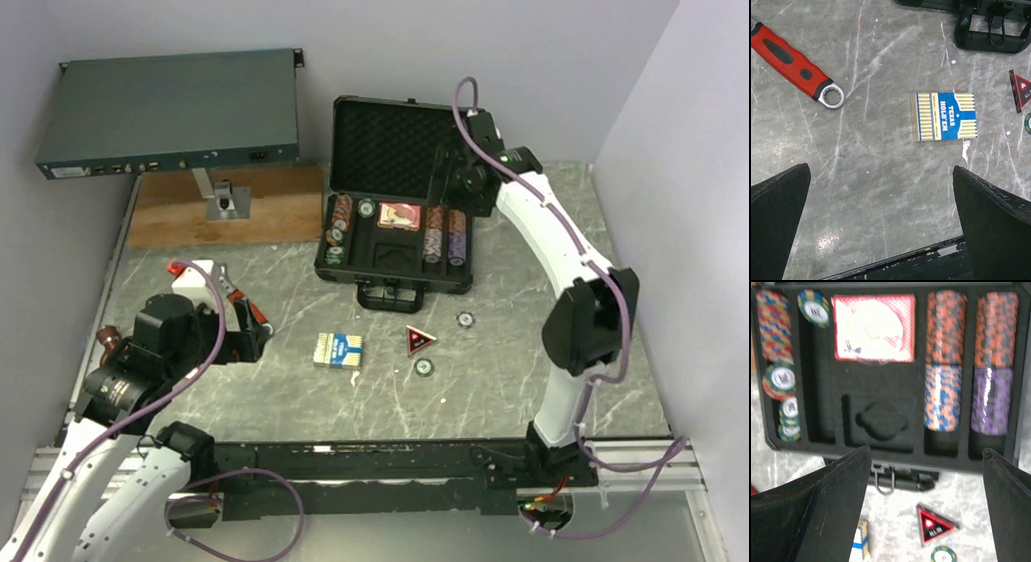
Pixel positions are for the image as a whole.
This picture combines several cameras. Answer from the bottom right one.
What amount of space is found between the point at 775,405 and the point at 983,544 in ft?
1.153

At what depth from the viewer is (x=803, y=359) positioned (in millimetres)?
333

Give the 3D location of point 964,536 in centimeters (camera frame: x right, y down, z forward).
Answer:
(10.9, 17.1, 36.4)

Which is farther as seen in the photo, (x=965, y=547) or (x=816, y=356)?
(x=965, y=547)

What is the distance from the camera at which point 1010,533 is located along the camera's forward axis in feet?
0.283

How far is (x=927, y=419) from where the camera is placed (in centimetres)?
27.3

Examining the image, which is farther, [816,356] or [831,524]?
[816,356]

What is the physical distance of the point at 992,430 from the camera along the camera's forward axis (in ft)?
0.808

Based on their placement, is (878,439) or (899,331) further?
(878,439)

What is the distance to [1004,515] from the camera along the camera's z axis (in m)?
0.094

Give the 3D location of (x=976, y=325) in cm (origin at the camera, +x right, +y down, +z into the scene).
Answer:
(8.6, -9.7, 24.3)

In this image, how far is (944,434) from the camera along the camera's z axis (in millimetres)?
297

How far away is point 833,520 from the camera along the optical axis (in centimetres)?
10.3

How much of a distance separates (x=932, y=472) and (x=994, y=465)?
0.201m

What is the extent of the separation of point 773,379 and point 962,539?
1.125 feet

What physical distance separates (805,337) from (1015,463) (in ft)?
0.955

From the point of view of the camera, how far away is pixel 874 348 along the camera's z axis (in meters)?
0.276
